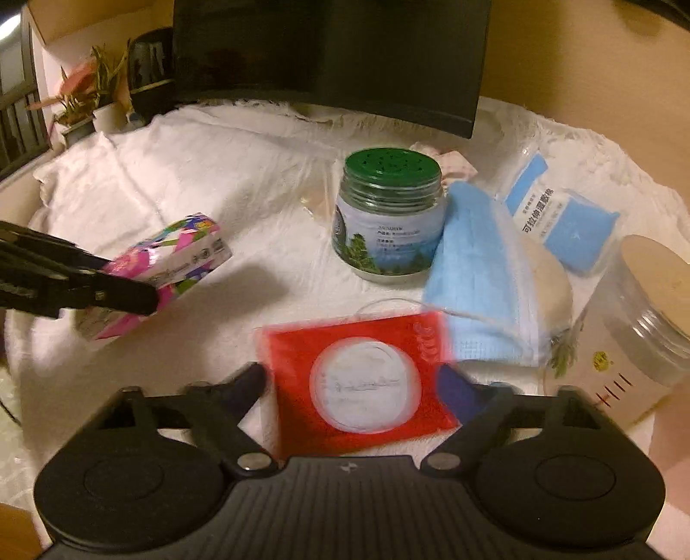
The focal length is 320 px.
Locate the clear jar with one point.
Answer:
[638, 310]

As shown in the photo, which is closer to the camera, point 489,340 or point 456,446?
point 456,446

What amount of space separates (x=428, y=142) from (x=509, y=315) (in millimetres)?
270

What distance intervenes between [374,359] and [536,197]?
0.708 feet

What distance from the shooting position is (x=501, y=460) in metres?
0.054

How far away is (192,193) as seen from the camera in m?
0.303

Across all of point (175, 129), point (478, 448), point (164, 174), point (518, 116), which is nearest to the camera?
point (478, 448)

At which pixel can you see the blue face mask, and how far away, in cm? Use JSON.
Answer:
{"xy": [475, 267], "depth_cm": 17.9}

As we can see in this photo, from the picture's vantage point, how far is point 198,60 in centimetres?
45.2

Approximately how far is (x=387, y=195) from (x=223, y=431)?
16.2 cm

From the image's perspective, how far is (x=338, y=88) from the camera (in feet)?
1.057

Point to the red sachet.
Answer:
[358,384]

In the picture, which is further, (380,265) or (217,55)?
(217,55)

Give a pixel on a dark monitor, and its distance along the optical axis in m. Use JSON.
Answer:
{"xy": [328, 56], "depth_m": 0.304}

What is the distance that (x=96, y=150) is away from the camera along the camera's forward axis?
509 millimetres

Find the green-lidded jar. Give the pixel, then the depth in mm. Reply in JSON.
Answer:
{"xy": [388, 216], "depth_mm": 194}

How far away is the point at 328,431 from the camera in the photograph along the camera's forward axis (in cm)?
12.2

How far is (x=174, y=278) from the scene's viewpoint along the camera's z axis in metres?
0.169

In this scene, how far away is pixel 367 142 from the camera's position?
38.9 cm

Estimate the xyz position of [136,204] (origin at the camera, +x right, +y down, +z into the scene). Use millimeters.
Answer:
(-269, -109, 331)

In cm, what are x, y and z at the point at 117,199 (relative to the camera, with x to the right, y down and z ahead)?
(-32.8, -12.9, 35.6)

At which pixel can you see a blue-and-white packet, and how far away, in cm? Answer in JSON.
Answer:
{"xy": [556, 220], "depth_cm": 23.3}
